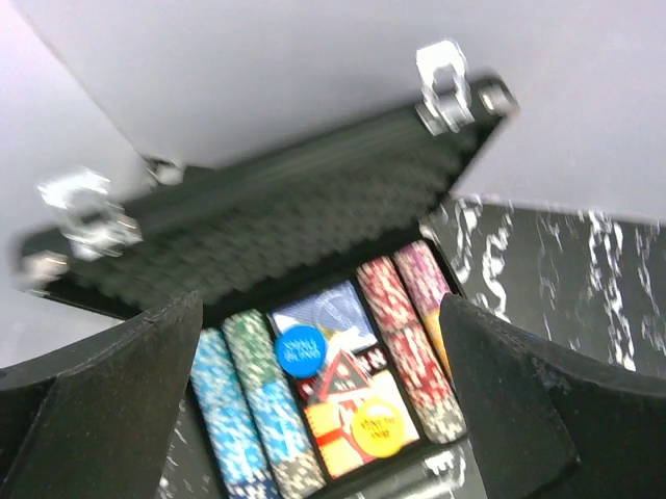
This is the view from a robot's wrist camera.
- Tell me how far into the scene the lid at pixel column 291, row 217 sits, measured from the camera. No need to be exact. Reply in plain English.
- The z-distance from the camera to the lid at pixel column 291, row 217 is 11 in.
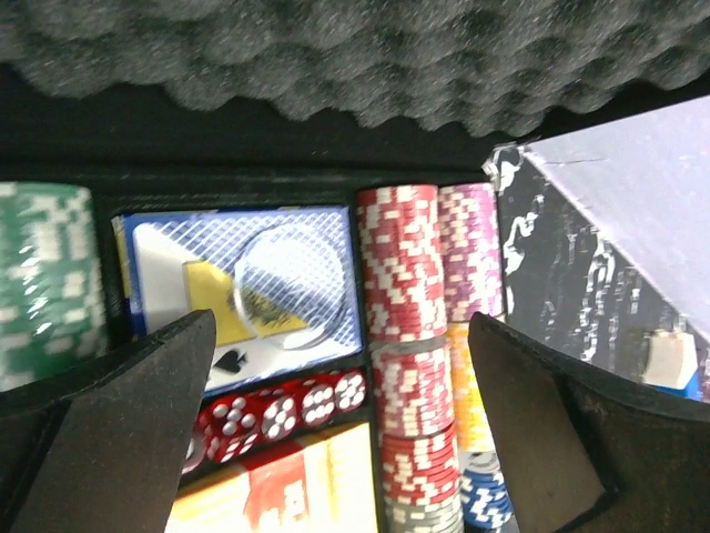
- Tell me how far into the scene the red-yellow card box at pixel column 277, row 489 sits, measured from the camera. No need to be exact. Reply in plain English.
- The z-distance from the camera to the red-yellow card box at pixel column 277, row 489 is 7 in.
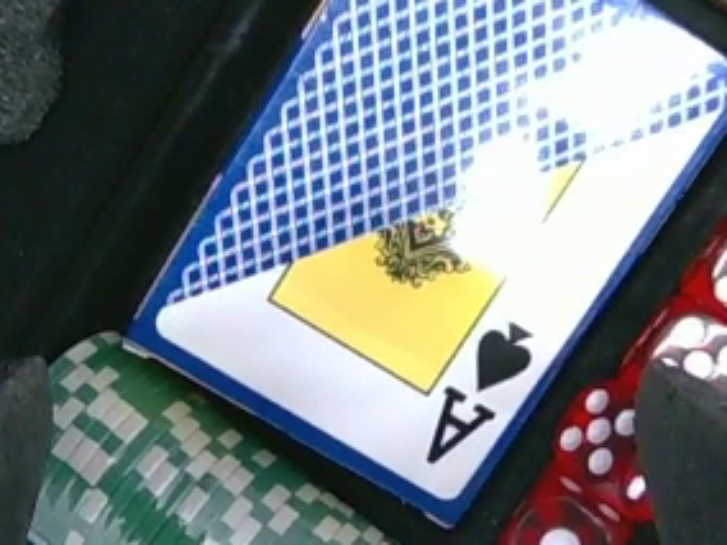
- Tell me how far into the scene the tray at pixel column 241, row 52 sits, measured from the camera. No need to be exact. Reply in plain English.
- The z-distance from the camera to the tray at pixel column 241, row 52 is 7 in.
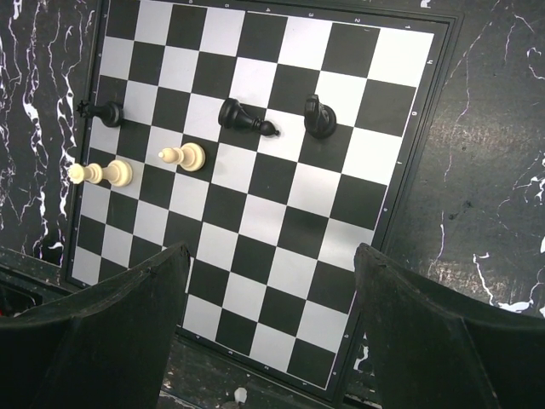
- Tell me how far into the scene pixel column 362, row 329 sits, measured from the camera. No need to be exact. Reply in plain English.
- The z-distance from the camera to pixel column 362, row 329 is 10 in.
